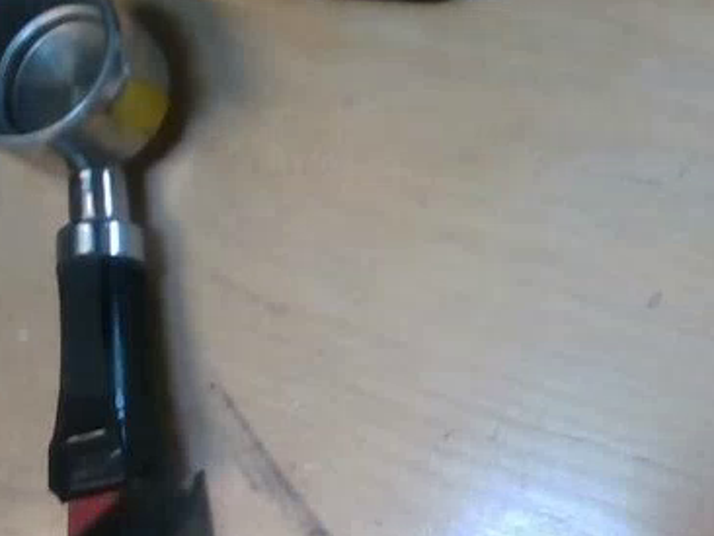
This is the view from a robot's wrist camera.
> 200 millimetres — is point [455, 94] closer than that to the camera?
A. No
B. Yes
A. No
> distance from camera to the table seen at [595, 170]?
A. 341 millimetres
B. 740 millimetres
A. 341 millimetres
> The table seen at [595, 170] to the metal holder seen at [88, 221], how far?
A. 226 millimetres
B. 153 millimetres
B. 153 millimetres
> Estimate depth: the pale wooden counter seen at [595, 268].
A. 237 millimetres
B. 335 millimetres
B. 335 millimetres
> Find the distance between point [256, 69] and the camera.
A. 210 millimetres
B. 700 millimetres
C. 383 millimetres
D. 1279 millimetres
C. 383 millimetres
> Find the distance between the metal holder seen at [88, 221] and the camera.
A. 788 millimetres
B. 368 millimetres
B. 368 millimetres
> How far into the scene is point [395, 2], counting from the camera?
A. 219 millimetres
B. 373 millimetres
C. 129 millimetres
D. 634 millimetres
B. 373 millimetres
